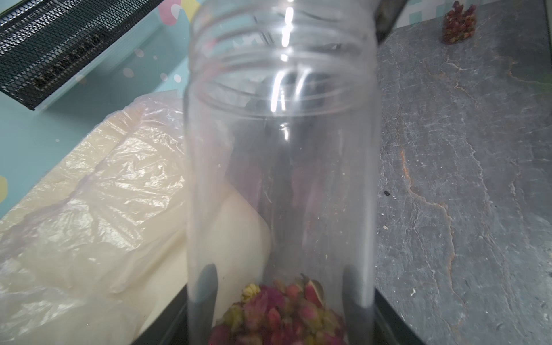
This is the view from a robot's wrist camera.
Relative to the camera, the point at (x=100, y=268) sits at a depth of 13 centimetres.
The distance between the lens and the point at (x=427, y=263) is 23 centimetres.
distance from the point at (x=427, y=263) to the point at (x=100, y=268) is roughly 32 centimetres
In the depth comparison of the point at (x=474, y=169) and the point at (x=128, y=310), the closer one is the point at (x=128, y=310).
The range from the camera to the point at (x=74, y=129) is 44 centimetres.
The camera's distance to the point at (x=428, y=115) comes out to 34 centimetres.
